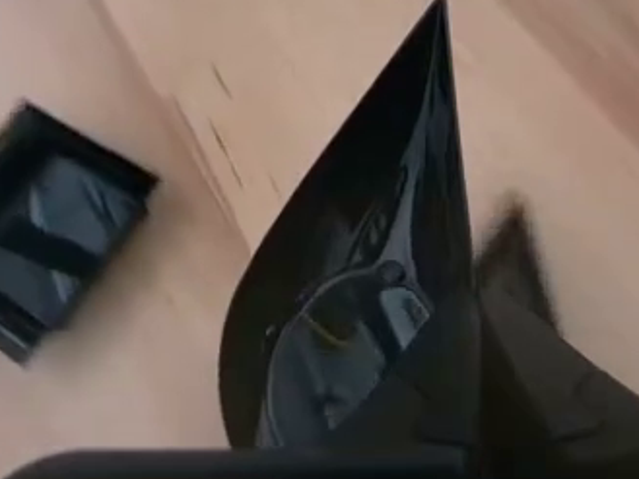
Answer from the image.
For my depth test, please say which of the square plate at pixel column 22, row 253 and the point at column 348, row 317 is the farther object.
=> the square plate at pixel column 22, row 253
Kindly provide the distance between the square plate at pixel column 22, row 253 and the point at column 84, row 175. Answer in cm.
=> 3.0 cm
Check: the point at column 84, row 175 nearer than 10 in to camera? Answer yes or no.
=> yes
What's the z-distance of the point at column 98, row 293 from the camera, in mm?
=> 204 mm
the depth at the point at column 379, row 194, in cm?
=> 12.5 cm
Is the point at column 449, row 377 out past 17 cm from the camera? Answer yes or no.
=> no
